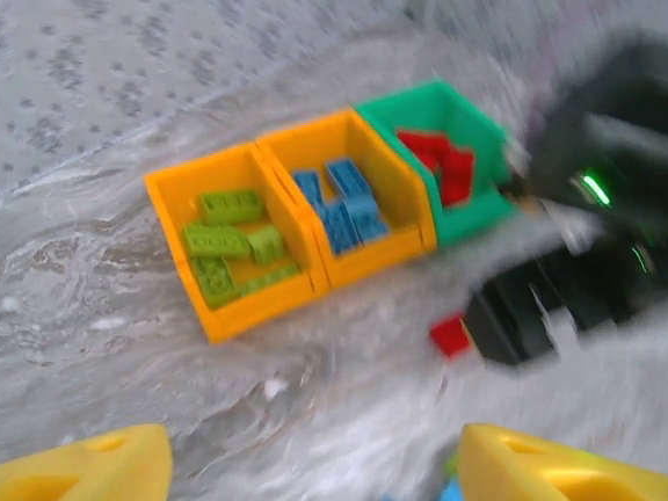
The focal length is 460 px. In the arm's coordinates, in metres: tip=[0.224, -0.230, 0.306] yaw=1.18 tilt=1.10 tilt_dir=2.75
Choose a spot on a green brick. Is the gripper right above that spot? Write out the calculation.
Green brick: at (230, 208)
Where the gripper would land: below the image
Gap right in the image: about -0.090 m
Gap up in the image: about 0.331 m
Image right, in the arm's axes = (cos(yaw), sin(yaw)) = (cos(1.18), sin(1.18)) = (0.381, 0.925)
Image up, in the arm's axes = (-sin(yaw), cos(yaw)) = (-0.925, 0.381)
Move = gap right * image right + gap up * image up = -0.090 * (0.381, 0.925) + 0.331 * (-0.925, 0.381) = (-0.340, 0.043) m
Target = tip + move = (0.224, -0.230) + (-0.340, 0.043) = (-0.116, -0.187) m
Length of the move = sqrt((-0.340)^2 + 0.043^2) = 0.343 m
Lined up (within 0.02 m)? 0.343 >= 0.02, so no
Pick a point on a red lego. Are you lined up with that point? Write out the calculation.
Red lego: at (449, 335)
Where the gripper would land: below the image
Gap right in the image: about 0.122 m
Gap up in the image: about 0.181 m
Image right, in the arm's axes = (cos(yaw), sin(yaw)) = (cos(1.18), sin(1.18)) = (0.381, 0.925)
Image up, in the arm's axes = (-sin(yaw), cos(yaw)) = (-0.925, 0.381)
Move = gap right * image right + gap up * image up = 0.122 * (0.381, 0.925) + 0.181 * (-0.925, 0.381) = (-0.121, 0.182) m
Target = tip + move = (0.224, -0.230) + (-0.121, 0.182) = (0.103, -0.048) m
Length of the move = sqrt((-0.121)^2 + 0.182^2) = 0.219 m
Lined up (within 0.02 m)? 0.219 >= 0.02, so no
